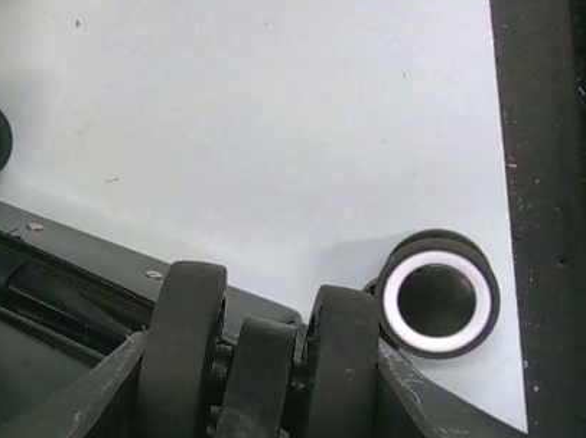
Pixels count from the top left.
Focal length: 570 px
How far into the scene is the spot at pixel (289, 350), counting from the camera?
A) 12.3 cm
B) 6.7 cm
A)
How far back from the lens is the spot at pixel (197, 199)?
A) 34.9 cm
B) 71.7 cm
A)
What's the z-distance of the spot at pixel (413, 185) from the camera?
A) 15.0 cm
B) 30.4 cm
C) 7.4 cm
B)
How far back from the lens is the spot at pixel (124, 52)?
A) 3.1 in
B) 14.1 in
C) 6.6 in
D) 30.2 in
B)
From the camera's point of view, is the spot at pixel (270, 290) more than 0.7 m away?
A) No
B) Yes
A)
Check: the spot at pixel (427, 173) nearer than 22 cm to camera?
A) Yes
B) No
B)
